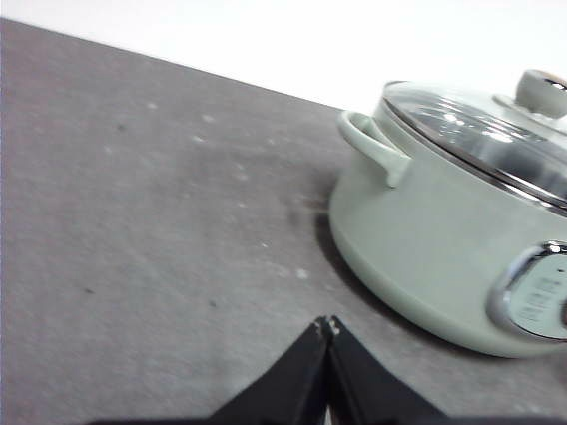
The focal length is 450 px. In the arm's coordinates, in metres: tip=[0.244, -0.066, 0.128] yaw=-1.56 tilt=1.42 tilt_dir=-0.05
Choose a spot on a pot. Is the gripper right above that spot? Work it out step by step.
Pot: at (448, 248)
Going straight down, the gripper lands: below the image
Gap right in the image ≈ 0.100 m
Gap up in the image ≈ 0.159 m
Image right, in the arm's axes = (cos(yaw), sin(yaw)) = (cos(-1.56), sin(-1.56)) = (0.011, -1.000)
Image up, in the arm's axes = (-sin(yaw), cos(yaw)) = (1.000, 0.011)
Move = gap right * image right + gap up * image up = 0.100 * (0.011, -1.000) + 0.159 * (1.000, 0.011) = (0.160, -0.098) m
Target = tip + move = (0.244, -0.066) + (0.160, -0.098) = (0.404, -0.164) m
Length of the move = sqrt(0.160^2 + (-0.098)^2) = 0.188 m
Lined up (within 0.02 m)? 0.188 >= 0.02, so no
